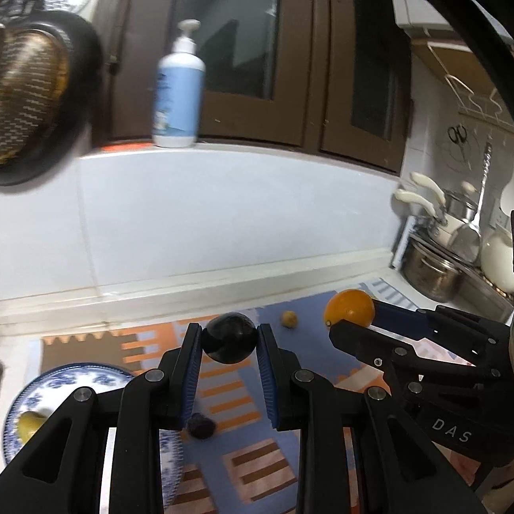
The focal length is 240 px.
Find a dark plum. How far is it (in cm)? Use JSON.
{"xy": [229, 337], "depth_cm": 10.9}
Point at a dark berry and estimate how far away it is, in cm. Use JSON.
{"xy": [201, 426], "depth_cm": 20.7}
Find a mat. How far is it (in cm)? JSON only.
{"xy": [255, 426], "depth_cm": 22.9}
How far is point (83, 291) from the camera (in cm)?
31.6
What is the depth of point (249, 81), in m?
0.315
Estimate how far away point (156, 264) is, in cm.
34.5
